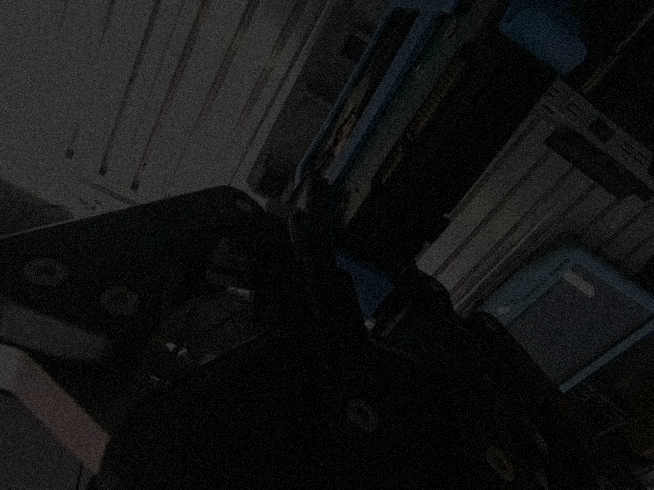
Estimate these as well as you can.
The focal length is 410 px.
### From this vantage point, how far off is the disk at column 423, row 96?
Looking through the camera, the disk at column 423, row 96 is about 11.5 cm away.

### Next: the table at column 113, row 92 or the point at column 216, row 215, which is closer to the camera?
For the table at column 113, row 92 versus the point at column 216, row 215, closer to the camera is the point at column 216, row 215.

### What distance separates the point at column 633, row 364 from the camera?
The range from the camera to the point at column 633, row 364 is 183.0 cm.

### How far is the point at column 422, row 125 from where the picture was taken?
The depth of the point at column 422, row 125 is 11.5 cm.

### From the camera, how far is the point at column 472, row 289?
The distance between the lens and the point at column 472, row 289 is 57.5 cm.

